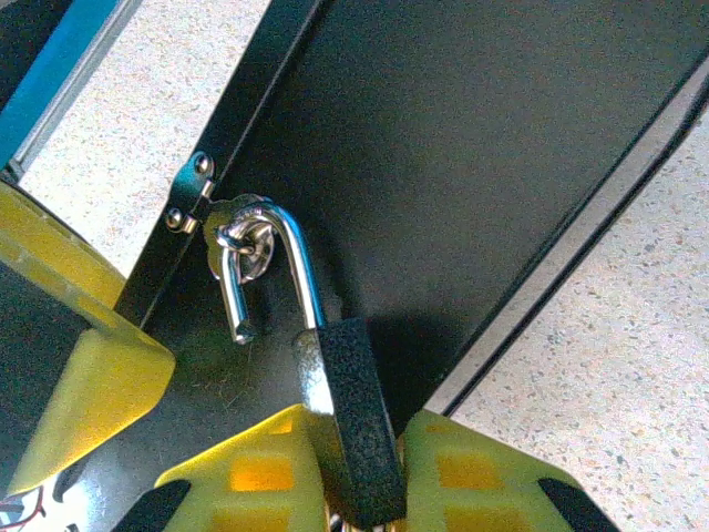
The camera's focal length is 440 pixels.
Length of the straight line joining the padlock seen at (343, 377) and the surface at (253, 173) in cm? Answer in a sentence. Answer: Going straight from the padlock seen at (343, 377) to the surface at (253, 173) covers 6.8 centimeters.
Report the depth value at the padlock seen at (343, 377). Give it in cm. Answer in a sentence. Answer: The padlock seen at (343, 377) lies at roughly 7.0 centimeters from the camera.
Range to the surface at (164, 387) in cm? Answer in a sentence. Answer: Along the camera's viewing axis, the surface at (164, 387) is 11.2 centimeters out.
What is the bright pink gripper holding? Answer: The gripper is yellow, not pink, and it is holding a padlock.
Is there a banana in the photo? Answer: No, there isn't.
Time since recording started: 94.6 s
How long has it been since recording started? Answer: 94.6 s
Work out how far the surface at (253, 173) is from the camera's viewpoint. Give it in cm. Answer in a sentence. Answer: By my estimate, the surface at (253, 173) is 11.5 centimeters from the camera.
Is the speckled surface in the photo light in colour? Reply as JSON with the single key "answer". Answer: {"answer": "yes"}
